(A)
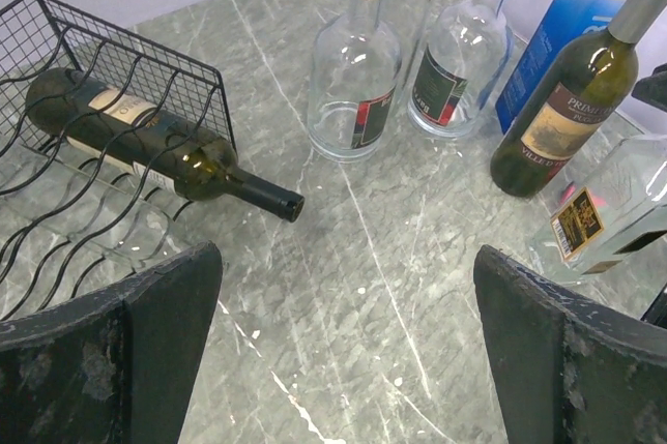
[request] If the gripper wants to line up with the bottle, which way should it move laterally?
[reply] right
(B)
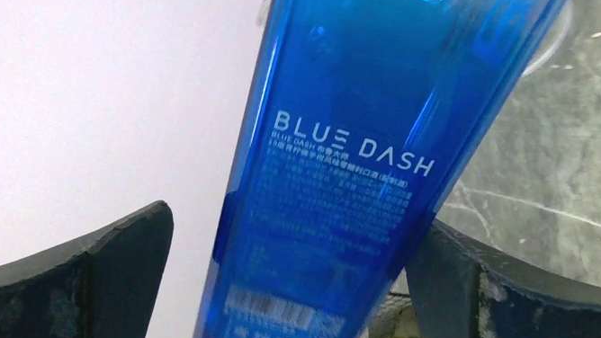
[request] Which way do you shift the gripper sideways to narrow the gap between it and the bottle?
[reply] right
